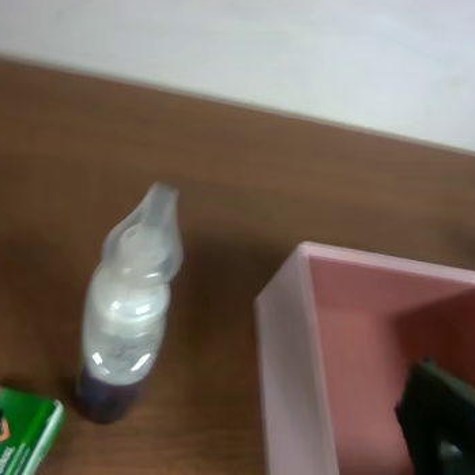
With a barrier placed midway between the soap bottle at pixel (142, 256) and the soap bar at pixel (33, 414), which side of it in the image, left or right, would the arm reach to grab the soap bar?
Answer:
left
If the soap bottle at pixel (142, 256) were moved slightly rightward in the frame, would it get farther from the soap bar in the image?
Answer:
yes
